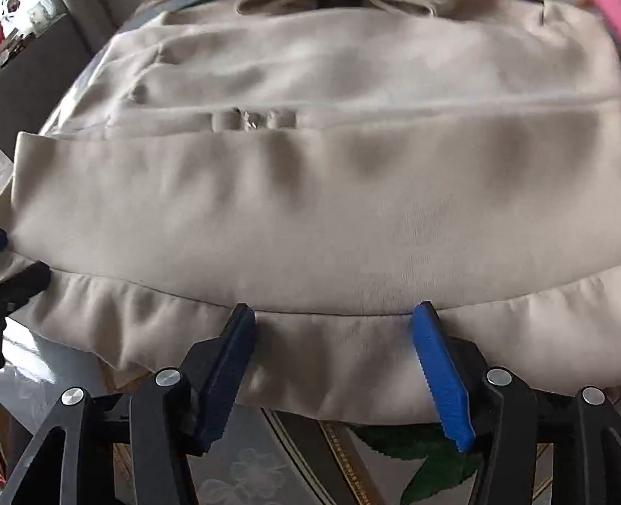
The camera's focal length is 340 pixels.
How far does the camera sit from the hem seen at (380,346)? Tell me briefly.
The hem seen at (380,346) sits about 11.7 centimeters away.
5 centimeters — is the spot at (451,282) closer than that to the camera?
No.
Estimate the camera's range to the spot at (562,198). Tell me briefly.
It's about 12.1 centimeters away.
